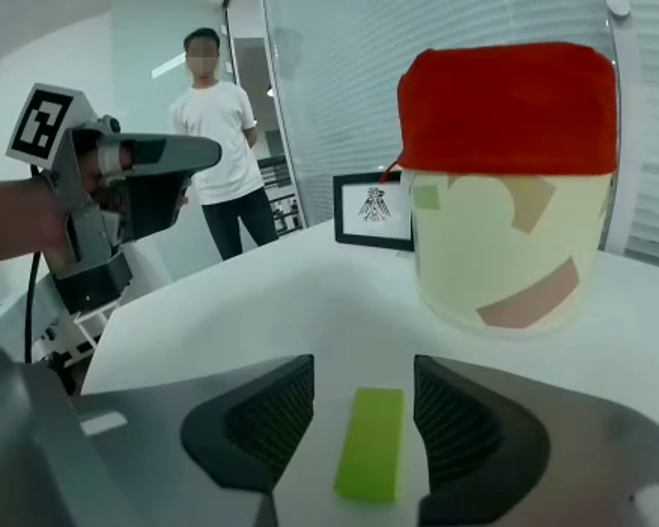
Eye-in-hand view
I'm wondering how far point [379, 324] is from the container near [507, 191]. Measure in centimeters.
14.6 cm
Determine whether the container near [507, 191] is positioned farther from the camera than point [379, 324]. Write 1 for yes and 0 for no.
0
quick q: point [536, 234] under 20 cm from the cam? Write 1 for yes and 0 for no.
1
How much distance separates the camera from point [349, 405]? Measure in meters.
0.138 m
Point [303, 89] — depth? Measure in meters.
0.684 m
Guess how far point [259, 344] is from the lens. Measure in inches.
8.4 in
